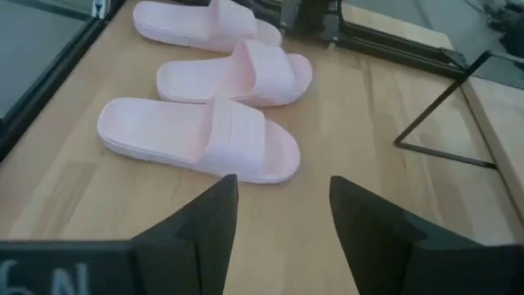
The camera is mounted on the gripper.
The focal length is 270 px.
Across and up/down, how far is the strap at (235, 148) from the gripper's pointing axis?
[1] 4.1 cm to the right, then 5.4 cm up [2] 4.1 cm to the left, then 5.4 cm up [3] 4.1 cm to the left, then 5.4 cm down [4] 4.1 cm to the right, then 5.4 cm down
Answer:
[3] 4.1 cm to the left, then 5.4 cm down
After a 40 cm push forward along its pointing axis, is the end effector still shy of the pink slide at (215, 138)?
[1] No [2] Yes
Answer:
[1] No
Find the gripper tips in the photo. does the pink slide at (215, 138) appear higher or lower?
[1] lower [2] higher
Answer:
[2] higher
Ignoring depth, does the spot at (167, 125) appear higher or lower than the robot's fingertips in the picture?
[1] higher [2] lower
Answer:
[1] higher
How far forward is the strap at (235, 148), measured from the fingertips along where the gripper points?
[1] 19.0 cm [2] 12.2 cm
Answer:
[1] 19.0 cm
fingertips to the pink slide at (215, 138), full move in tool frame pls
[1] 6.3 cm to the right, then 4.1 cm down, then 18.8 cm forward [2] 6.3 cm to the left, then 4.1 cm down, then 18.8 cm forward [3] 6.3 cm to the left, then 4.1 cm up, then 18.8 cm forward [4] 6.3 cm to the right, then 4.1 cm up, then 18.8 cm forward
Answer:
[2] 6.3 cm to the left, then 4.1 cm down, then 18.8 cm forward
